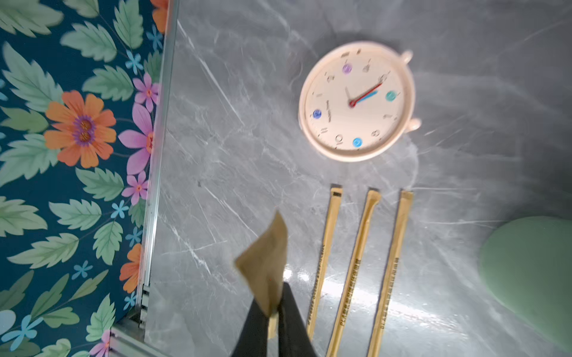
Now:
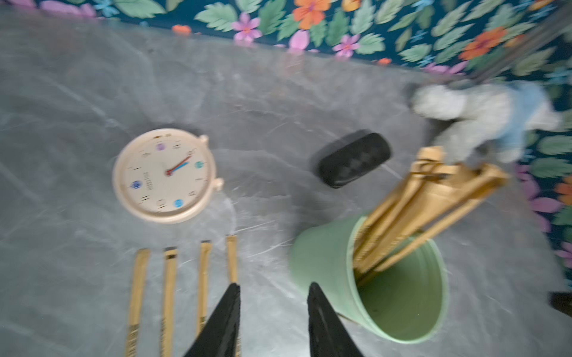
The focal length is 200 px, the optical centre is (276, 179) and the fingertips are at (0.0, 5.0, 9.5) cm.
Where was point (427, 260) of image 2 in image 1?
out of view
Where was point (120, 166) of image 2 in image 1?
[305, 90]
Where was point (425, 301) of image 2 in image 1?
out of view
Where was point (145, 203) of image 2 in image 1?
[323, 136]
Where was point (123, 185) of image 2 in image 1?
[305, 112]
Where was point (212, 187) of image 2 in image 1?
[404, 130]
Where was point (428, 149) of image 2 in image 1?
out of view
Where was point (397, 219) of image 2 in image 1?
out of view
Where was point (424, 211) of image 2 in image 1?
out of view
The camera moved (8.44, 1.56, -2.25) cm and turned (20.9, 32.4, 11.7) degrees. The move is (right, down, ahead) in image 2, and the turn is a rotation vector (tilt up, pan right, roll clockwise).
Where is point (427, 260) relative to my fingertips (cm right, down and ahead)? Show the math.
Same point in image 1: out of view, so can't triangulate
Depth by eye ≈ 20.0 cm
Right of the camera ≈ 15.1 cm
Down from the camera ≈ 7.6 cm
Offset = (right, down, depth) - fingertips = (15.1, 7.6, 20.0) - (0.0, 5.0, 9.5) = (15.1, 2.6, 10.5) cm
Between the fingers? no
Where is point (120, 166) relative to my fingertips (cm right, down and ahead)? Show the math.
Same point in image 1: (305, 90)
Lens distortion: small
With the camera's turn undone = (305, 90) rotated by (-20.9, -32.4, -11.7) degrees = (176, 173)
Parallax in x = 176 - 120 = 56 px
Pixels from centre = 176 - 276 = -100 px
Depth = (focal length · move right - pixels from centre · move ahead) / parallax = (200 · 8.44 - (-100) · (-2.25)) / 56 = (1688 - 225) / 56 = 1463 / 56 = 26.1 cm
Right of the camera = (x - centre x) · depth / focal length = (120 - 276) · 26.1 / 200 = -20.4 cm
Down from the camera = (y - centre y) · depth / focal length = (166 - 179) · 26.1 / 200 = -1.7 cm
Offset = (right, down, depth) - fingertips = (-20.4, -1.7, 26.1) - (0.0, 5.0, 9.5) = (-20.4, -6.7, 16.6) cm
Between the fingers? no
